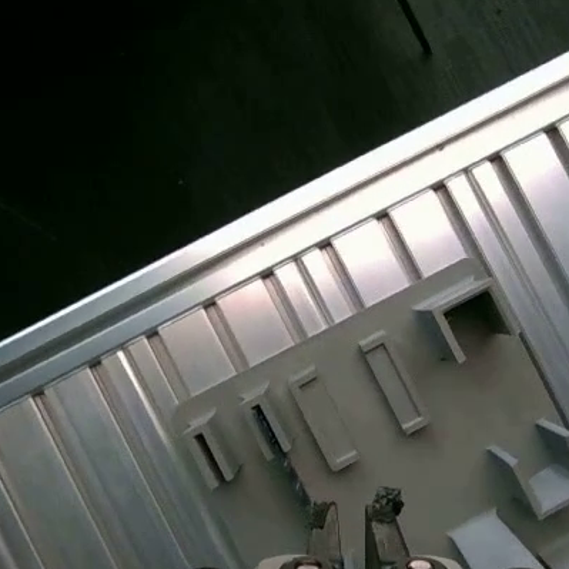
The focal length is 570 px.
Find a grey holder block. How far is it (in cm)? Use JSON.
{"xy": [382, 358], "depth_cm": 33.2}
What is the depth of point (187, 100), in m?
1.192
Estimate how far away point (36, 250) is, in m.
1.171
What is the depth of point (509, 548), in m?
0.293
